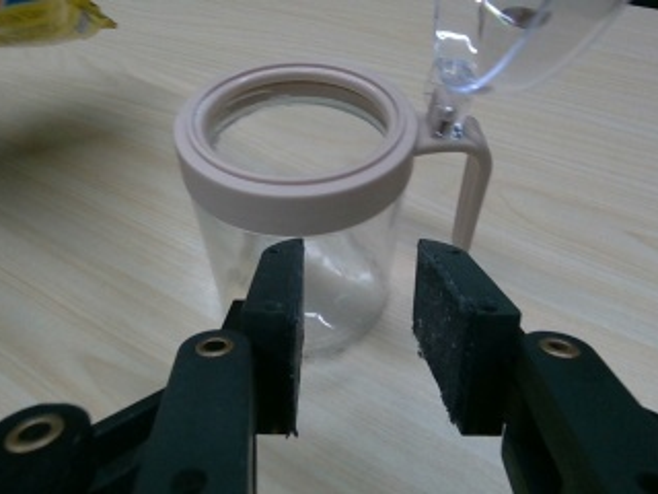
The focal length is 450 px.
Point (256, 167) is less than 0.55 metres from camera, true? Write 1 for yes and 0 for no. 1
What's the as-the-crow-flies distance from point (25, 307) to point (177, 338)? Around 0.076 metres
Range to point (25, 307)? Around 0.205 metres
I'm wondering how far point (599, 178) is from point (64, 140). Around 0.339 metres
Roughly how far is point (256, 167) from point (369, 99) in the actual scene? Around 0.129 metres
